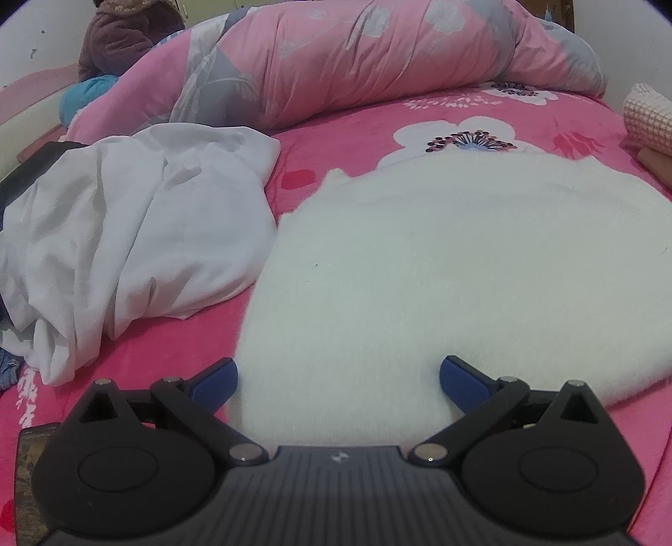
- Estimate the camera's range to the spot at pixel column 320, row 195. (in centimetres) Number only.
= 29.7
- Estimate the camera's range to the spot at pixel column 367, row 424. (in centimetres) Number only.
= 14.1
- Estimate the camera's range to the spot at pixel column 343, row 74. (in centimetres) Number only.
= 45.3
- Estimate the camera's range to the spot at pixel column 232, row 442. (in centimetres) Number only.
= 6.5
